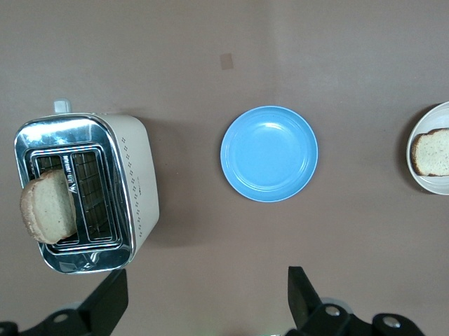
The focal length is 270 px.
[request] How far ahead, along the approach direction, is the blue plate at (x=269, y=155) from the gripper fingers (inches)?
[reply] ~16.1 inches
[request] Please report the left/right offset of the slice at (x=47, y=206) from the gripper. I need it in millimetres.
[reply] Left 244 millimetres
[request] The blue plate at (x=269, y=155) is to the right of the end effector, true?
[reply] Yes
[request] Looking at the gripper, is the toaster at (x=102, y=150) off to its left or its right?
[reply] Left
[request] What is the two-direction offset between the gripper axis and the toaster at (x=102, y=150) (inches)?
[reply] Left 6.7 inches / up 2.8 inches
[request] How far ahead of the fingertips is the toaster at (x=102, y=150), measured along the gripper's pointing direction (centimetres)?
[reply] ~23.3 centimetres
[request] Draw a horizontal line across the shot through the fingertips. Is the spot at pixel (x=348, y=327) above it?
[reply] No
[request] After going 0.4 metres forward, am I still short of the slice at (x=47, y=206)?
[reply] No
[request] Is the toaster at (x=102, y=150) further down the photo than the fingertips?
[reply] No
